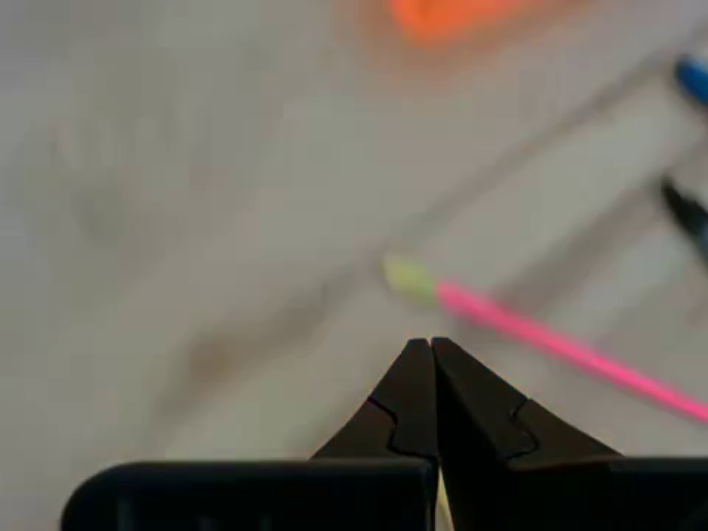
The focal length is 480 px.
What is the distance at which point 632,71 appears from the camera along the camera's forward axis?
0.753ft

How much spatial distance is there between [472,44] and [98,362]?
21.3cm

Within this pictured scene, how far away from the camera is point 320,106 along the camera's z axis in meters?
0.211

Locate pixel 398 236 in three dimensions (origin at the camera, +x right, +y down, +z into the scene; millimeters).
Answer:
(20, -13, 213)

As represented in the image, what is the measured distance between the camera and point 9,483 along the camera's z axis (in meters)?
0.190

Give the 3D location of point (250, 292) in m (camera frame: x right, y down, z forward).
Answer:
(-0.043, 0.012, 0.204)

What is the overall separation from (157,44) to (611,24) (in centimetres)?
21.3

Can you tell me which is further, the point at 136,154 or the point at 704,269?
the point at 704,269

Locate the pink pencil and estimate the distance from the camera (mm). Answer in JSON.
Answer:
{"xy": [565, 351], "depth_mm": 219}

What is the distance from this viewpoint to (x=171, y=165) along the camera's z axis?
20.3 centimetres

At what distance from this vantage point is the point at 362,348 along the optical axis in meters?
0.208

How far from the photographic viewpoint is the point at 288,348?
0.205 metres

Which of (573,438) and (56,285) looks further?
(56,285)

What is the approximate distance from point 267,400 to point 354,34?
16.5 centimetres

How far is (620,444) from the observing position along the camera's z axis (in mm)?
220

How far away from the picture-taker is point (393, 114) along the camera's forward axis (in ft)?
0.705

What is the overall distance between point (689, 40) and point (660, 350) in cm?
15.9

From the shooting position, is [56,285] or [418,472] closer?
[418,472]
